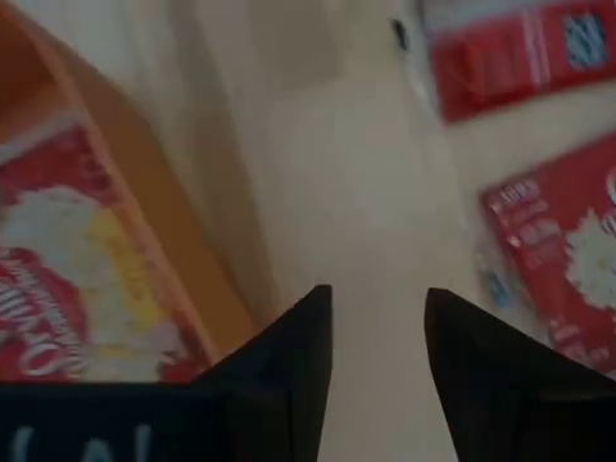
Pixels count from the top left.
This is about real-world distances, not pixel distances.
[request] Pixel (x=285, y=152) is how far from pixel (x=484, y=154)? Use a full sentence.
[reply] Measured point to point, pixel (x=484, y=154) and pixel (x=285, y=152) are 4.1 inches apart.
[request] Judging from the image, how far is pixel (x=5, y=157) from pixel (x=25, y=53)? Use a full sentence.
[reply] The 3D distance between pixel (x=5, y=157) and pixel (x=25, y=53) comes to 2.6 inches.
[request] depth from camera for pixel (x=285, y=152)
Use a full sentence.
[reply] In camera coordinates, pixel (x=285, y=152) has a depth of 9.0 inches.
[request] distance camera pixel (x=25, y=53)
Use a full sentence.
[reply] The distance between the camera and pixel (x=25, y=53) comes out to 8.9 inches.
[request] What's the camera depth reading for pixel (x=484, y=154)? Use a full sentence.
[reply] From where the picture was taken, pixel (x=484, y=154) is about 8.0 inches away.
